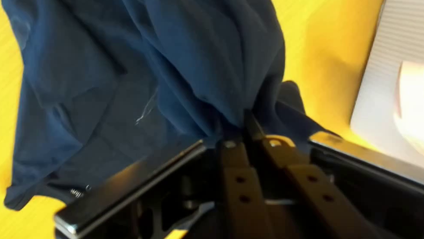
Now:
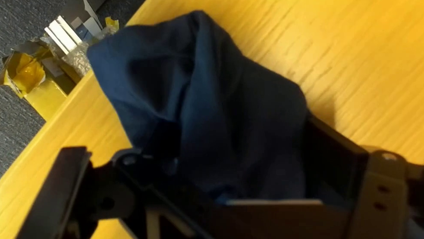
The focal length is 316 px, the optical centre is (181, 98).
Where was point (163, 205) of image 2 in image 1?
on the gripper
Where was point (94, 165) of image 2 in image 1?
on the gripper
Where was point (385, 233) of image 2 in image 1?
on the gripper
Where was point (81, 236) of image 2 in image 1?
on the gripper
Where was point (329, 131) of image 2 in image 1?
on the gripper
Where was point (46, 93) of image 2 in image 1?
out of view
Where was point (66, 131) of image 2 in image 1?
out of view
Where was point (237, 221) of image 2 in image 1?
on the gripper
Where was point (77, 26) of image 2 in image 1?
out of view
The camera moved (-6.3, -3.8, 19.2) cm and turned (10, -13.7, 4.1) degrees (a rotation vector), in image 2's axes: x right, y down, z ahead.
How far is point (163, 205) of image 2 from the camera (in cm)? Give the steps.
Match in image 1: it moves with the camera, so can't triangulate
Depth by eye ≈ 9.9 cm
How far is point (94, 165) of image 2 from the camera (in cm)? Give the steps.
Match in image 1: it moves with the camera, so can't triangulate
Depth by eye ≈ 11.1 cm
